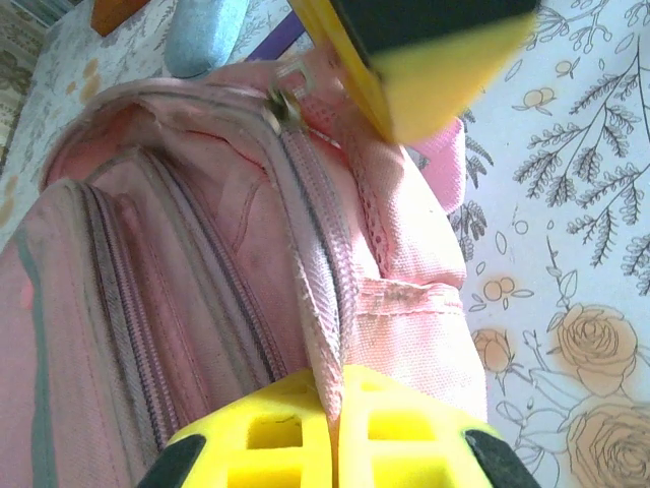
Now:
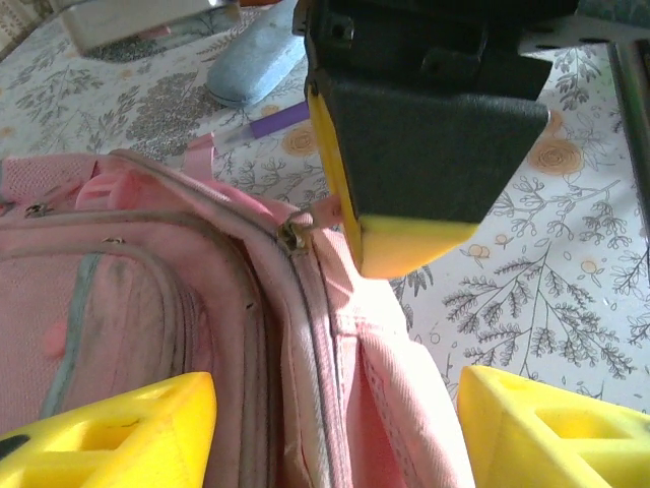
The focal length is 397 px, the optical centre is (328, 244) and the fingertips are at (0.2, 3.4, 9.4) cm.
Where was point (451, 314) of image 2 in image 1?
[531, 189]
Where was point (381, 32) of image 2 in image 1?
out of view
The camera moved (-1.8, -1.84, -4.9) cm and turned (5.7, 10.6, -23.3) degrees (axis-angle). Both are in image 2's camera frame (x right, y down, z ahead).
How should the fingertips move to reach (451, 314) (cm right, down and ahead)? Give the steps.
Match in image 1: (531, 189)
Lens distortion: small
With the camera's turn undone = (531, 189) rotated by (-5.7, -10.6, 23.3) degrees = (444, 295)
Parallax in y = 295 − 314 = -19 px
Pixels from centre = 295 − 244 = 51 px
Depth = (focal length × move down − pixels from centre × move ahead) ÷ parallax = (397 × (-1.84) − 51 × (-4.9)) ÷ (-19) = (-730.48 − (-249.9)) ÷ (-19) = -480.58 ÷ (-19) = 25.3 cm
Right of the camera = (x − centre x) × depth ÷ focal length = (451 − 328) × 25.3 ÷ 397 = 7.8 cm
Down from the camera = (y − centre y) × depth ÷ focal length = (314 − 244) × 25.3 ÷ 397 = 4.5 cm
Offset = (right, down, depth) − fingertips = (7.8, 4.5, 25.3) − (0.2, 3.4, 9.4) = (7.6, 1.1, 15.9) cm
Between the fingers? no
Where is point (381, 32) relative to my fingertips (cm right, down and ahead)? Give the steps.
Match in image 1: out of view, so can't triangulate
Depth by eye ≈ 9.2 cm
Right of the camera = (x − centre x) × depth ÷ focal length = (381 − 328) × 9.2 ÷ 397 = 1.2 cm
Down from the camera = (y − centre y) × depth ÷ focal length = (32 − 244) × 9.2 ÷ 397 = -4.9 cm
Offset = (right, down, depth) − fingertips = (1.2, -4.9, 9.2) − (0.2, 3.4, 9.4) = (1.0, -8.3, -0.2) cm
Between the fingers? no
